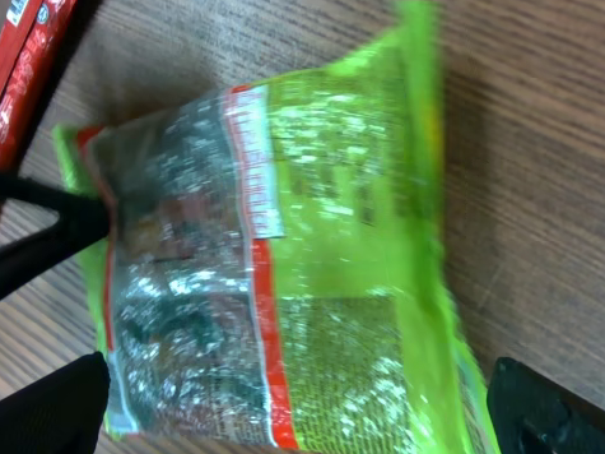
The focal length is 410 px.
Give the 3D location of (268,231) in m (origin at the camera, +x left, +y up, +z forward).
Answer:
(0.011, -0.001, 0.136)

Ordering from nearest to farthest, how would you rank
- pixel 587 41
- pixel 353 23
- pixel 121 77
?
pixel 587 41 → pixel 353 23 → pixel 121 77

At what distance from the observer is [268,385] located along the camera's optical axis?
144 mm

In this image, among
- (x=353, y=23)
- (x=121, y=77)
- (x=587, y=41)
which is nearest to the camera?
(x=587, y=41)

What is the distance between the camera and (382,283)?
0.128m

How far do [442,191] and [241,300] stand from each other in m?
0.077

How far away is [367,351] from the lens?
13.2 centimetres

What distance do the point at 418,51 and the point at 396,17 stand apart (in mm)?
20

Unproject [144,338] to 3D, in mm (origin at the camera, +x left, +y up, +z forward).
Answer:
(61, -43, 158)

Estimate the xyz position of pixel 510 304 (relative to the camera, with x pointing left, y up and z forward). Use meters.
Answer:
(-0.068, -0.025, 0.135)

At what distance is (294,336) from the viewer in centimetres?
13.8

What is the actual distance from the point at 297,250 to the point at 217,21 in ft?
0.304

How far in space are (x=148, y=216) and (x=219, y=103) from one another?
51mm

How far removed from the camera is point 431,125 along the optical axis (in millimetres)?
125

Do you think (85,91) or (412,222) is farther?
(85,91)

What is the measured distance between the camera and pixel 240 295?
5.61 inches

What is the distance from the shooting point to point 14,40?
17.5 cm

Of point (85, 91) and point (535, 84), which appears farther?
point (85, 91)

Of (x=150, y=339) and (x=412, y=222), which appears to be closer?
(x=412, y=222)

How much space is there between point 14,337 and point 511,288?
24.0 centimetres

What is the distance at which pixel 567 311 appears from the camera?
5.12 inches

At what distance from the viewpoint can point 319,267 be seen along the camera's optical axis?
0.435ft
